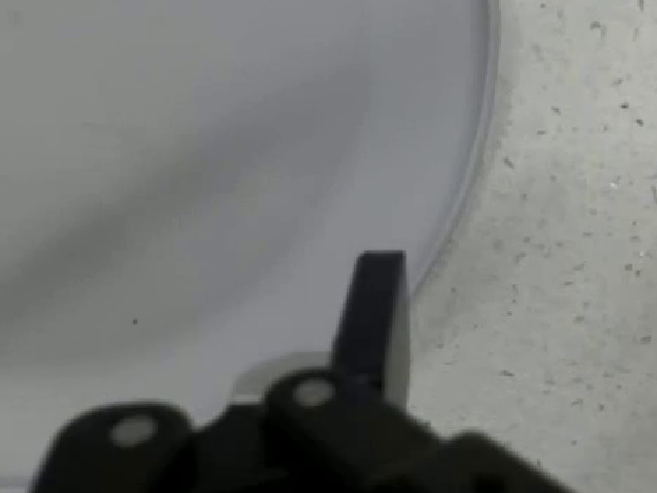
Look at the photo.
<question>Compute the norm of the vector from the point at (197, 280) to the plate at pixel (9, 31). Use mm. A rough figure will do.</question>
<answer>81</answer>
<question>If I drew a straight line from the point at (254, 333) to the point at (2, 436), how long would it be? Use mm. A rough figure will do.</question>
<answer>76</answer>
<question>Can you tell how far the point at (534, 426) is from the camera? Use mm. A rough figure will do.</question>
<answer>312</answer>
<question>For this image, determine the depth of the point at (16, 140). Use mm. A rough figure will do.</question>
<answer>284</answer>
<question>Depth estimate for the plate at pixel (9, 31), please. Use mm. A rough figure will do.</question>
<answer>275</answer>
<question>Find the depth of the point at (2, 436). Use mm. A rough figure will do.</question>
<answer>309</answer>
